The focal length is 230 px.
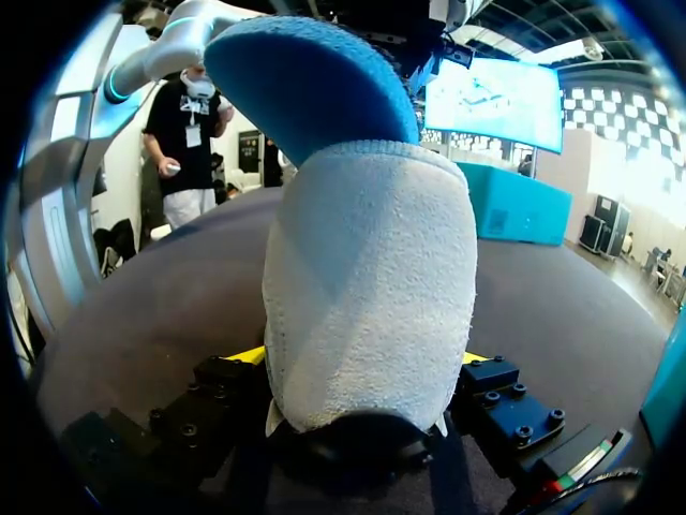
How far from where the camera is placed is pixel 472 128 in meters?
1.193

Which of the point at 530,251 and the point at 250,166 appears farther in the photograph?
the point at 250,166

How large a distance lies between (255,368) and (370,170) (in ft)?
0.271

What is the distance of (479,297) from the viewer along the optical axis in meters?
0.214

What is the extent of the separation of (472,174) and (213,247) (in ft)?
1.607

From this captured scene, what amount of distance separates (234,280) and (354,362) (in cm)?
21.5

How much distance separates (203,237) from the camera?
333 millimetres

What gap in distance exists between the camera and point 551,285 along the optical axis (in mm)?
235

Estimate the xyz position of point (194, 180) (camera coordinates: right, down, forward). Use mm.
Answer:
(-785, -398, 823)

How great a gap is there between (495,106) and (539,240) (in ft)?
4.160

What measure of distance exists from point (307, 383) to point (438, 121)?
1.763 metres

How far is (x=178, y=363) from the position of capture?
11.3 cm

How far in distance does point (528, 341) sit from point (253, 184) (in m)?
4.319

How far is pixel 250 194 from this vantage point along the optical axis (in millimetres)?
714

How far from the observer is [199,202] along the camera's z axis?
0.897 meters

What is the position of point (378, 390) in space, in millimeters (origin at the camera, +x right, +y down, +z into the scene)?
(5, 32, 50)

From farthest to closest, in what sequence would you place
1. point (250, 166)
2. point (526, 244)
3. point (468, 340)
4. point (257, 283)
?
point (250, 166) → point (526, 244) → point (257, 283) → point (468, 340)

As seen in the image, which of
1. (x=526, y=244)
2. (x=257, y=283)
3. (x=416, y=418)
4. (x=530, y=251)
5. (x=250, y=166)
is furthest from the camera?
(x=250, y=166)

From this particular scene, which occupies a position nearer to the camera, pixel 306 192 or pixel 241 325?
pixel 306 192

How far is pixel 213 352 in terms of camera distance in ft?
0.430

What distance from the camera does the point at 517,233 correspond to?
1.265 ft

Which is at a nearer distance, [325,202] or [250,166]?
[325,202]

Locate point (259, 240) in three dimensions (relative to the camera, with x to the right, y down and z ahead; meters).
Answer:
(-0.152, -0.035, 0.326)
